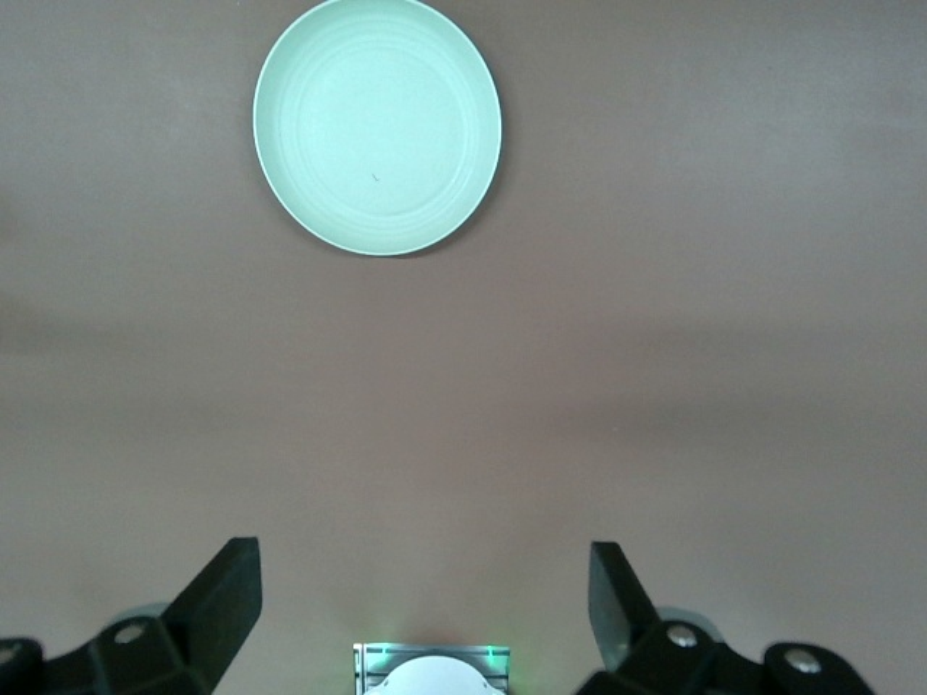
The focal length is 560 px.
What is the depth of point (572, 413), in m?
0.61
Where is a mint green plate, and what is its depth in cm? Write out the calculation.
Pixel: (377, 126)
Opposite edges: (252, 128), (501, 128)
Apparent span = 501 - 252 = 249 px
Physical span ≈ 23.0 cm
Depth = focal length · physical span / apparent span = 560 · 23.0 / 249 = 51.7 cm
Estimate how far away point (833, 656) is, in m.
0.10
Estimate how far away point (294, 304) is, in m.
0.58
